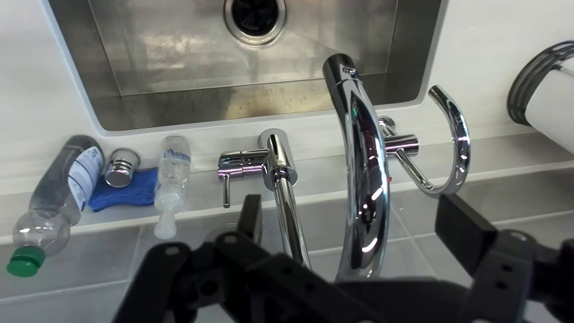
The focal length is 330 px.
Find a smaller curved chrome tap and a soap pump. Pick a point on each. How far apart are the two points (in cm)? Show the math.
Smaller curved chrome tap: at (459, 143), depth ≈ 38.4 cm
Soap pump: at (172, 179), depth ≈ 49.8 cm
Gap in the image plane ≈ 37.8 cm
Depth gap = 49.8 − 38.4 = 11.4 cm
Total distance = √(gap in the image plane² + depth gap²) = √(37.8² + 11.4²) = 39.5 cm
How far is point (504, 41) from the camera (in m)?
0.565
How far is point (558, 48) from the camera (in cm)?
58.2
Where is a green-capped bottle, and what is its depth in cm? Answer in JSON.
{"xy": [63, 179], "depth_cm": 43.7}
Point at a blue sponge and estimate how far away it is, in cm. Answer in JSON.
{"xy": [128, 188], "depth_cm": 52.7}
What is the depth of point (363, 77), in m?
0.738
